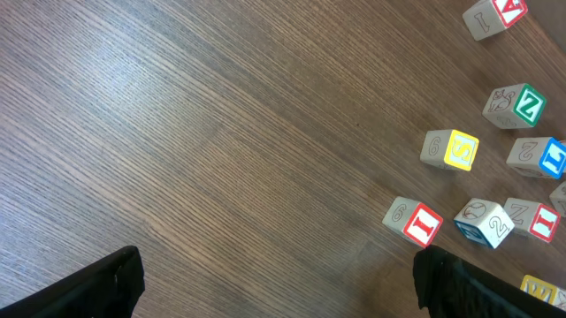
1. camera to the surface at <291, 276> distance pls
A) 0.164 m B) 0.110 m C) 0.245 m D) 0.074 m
C)
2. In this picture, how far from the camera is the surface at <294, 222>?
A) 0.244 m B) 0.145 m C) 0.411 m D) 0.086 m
A)
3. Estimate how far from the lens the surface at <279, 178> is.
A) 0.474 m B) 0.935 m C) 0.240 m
C)
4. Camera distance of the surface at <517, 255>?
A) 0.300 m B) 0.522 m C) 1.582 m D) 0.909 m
A)
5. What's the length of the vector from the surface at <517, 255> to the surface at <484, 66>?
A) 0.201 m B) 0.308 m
A)
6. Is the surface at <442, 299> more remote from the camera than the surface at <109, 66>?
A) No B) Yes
A)
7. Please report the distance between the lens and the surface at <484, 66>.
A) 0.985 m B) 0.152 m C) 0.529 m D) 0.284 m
D)
